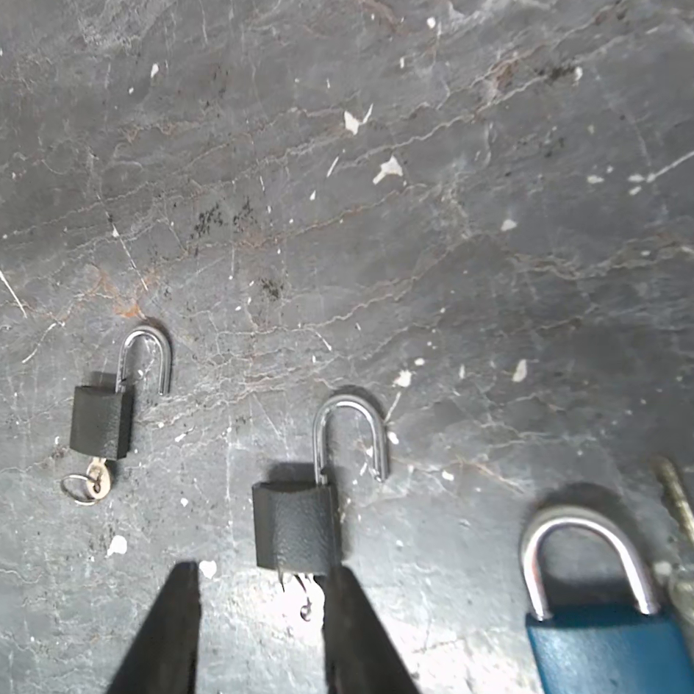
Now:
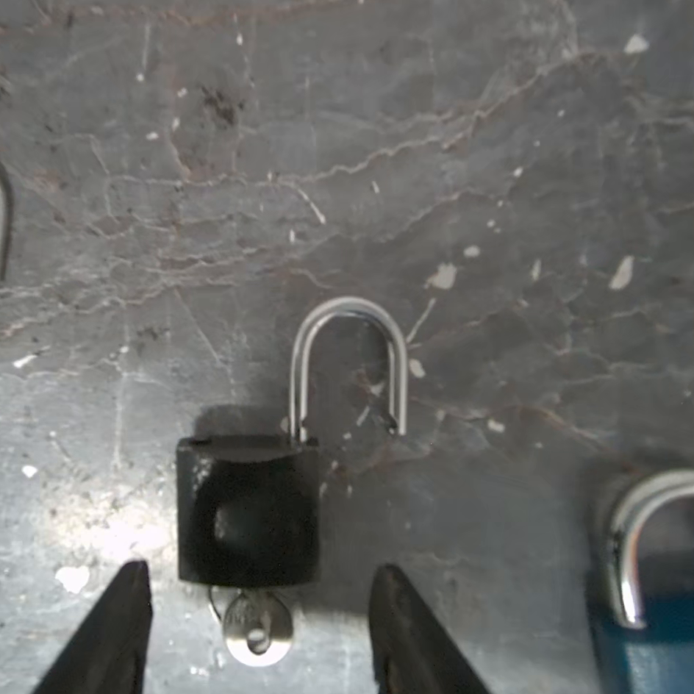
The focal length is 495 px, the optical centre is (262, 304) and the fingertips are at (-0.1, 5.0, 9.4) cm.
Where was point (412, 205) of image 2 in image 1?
[380, 336]
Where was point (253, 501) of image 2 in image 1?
[292, 520]
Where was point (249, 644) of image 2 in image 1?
[302, 617]
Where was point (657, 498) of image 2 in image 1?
[543, 525]
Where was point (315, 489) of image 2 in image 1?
[336, 516]
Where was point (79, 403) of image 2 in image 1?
[208, 462]
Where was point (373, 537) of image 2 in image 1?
[376, 550]
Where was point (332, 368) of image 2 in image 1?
[342, 439]
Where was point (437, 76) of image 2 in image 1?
[387, 258]
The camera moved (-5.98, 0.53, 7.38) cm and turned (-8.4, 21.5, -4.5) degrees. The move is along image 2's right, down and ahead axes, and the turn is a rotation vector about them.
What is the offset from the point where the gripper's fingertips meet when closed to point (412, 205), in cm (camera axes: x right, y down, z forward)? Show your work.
Match in image 1: (380, 336)
Lens distortion: small
Without the rotation = (380, 336) rotated by (8.4, -21.5, 4.5) degrees = (192, 264)
Shift in x = 192 - 412 = -220 px
Pixels from centre = 192 - 262 = -70 px
Depth = (focal length * move right - pixels from centre * move ahead) / shift = (495 * (-5.98) - (-70) * 7.38) / (-220) = (-2960.1 - (-516.6)) / (-220) = -2443.5 / (-220) = 11.1 cm
Right of the camera = (x - centre x) * depth / focal length = (412 - 262) * 11.1 / 495 = 3.4 cm
Down from the camera = (y - centre y) * depth / focal length = (205 - 304) * 11.1 / 495 = -2.2 cm
Offset = (right, down, depth) - fingertips = (3.4, -2.2, 11.1) - (-0.1, 5.0, 9.4) = (3.5, -7.2, 1.7) cm
Is that point where the fingertips would close? no
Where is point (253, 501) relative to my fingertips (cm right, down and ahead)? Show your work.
Match in image 1: (292, 520)
Lens distortion: small
Without the rotation = (292, 520) rotated by (8.4, -21.5, 4.5) degrees = (89, 441)
Shift in x = 89 - 253 = -164 px
Pixels from centre = 89 - 262 = -173 px
Depth = (focal length * move right - pixels from centre * move ahead) / shift = (495 * (-5.98) - (-173) * 7.38) / (-164) = (-2960.1 - (-1276.74)) / (-164) = -1683.36 / (-164) = 10.3 cm
Right of the camera ~ -0.2 cm
Down from the camera ~ 3.8 cm
Offset = (right, down, depth) - fingertips = (-0.2, 3.8, 10.3) - (-0.1, 5.0, 9.4) = (-0.1, -1.2, 0.9) cm
Is that point where the fingertips would close? maybe
